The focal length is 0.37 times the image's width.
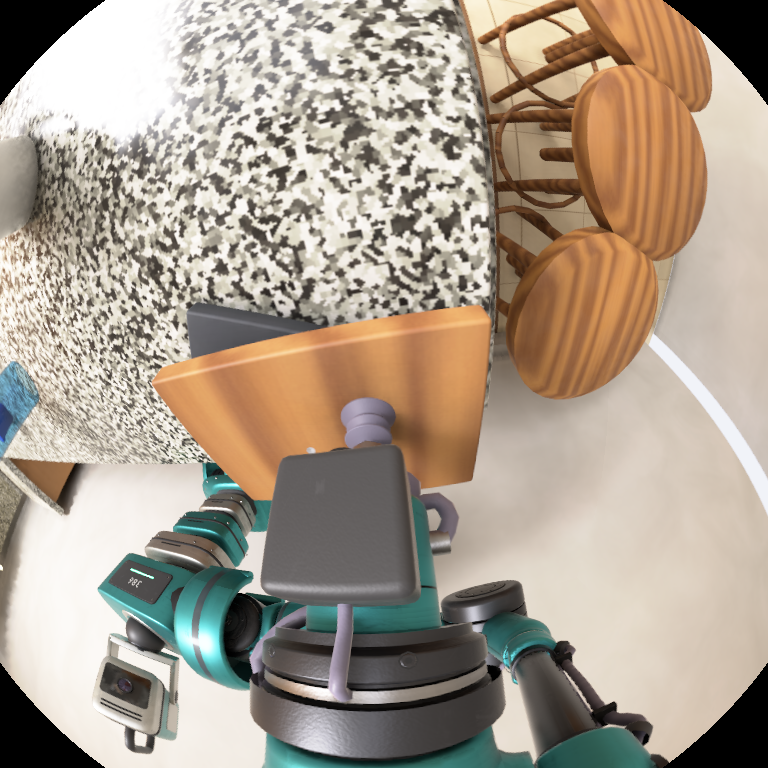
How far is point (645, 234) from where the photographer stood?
1.009ft

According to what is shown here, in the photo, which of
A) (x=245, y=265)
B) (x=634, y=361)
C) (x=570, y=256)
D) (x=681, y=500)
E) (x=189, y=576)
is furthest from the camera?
(x=634, y=361)

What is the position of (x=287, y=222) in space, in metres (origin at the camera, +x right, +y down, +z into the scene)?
(-0.048, -0.080, 0.121)

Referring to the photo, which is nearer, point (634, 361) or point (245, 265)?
point (245, 265)

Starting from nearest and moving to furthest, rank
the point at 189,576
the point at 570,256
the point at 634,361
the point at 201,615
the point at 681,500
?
the point at 201,615 → the point at 189,576 → the point at 570,256 → the point at 681,500 → the point at 634,361

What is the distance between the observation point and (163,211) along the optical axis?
0.342 feet

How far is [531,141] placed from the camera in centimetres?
68.0

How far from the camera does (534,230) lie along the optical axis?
0.922m

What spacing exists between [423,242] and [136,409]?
28.3 cm

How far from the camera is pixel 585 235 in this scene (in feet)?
1.144

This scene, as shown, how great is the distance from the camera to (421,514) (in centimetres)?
8.2

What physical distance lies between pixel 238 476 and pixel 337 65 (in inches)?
9.31

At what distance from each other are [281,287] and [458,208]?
0.102m

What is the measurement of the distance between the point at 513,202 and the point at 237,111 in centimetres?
110.7

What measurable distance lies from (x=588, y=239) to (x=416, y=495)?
496 mm

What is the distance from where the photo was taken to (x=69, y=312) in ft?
0.417

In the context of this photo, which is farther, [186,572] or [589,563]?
[589,563]

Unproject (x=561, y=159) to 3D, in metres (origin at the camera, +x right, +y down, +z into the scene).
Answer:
(0.475, -0.601, 0.492)

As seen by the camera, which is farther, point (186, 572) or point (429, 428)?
point (186, 572)

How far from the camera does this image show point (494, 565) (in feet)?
1.947

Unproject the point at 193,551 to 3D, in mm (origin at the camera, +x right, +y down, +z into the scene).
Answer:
(-315, 277, 342)

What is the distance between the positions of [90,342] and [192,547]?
0.377m

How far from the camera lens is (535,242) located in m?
0.955
